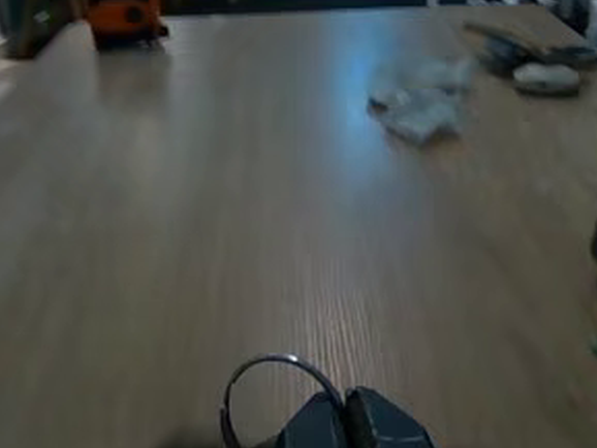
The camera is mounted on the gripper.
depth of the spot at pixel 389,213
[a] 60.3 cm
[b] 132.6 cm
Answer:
a
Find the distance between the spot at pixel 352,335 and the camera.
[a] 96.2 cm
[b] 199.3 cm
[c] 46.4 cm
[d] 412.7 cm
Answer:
c
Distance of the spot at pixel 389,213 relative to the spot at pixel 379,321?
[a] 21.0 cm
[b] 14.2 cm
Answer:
b
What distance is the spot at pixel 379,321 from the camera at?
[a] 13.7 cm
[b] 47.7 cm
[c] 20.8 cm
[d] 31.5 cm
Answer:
b
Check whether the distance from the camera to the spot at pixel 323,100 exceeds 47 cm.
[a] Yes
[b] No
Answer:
a
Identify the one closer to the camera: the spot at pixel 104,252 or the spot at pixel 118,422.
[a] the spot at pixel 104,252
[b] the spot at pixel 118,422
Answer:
b
